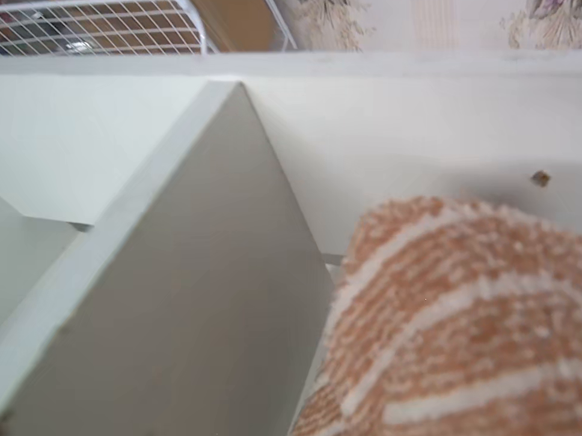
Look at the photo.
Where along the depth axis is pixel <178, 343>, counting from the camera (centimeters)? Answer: ~11.6 cm.
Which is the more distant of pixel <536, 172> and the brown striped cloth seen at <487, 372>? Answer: Pixel <536, 172>.
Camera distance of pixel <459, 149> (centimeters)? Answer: ~11.7 cm.
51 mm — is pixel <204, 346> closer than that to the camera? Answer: No.
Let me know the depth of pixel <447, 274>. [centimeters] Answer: ~5.9 cm.
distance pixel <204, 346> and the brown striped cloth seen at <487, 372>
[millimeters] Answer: ~91 mm.
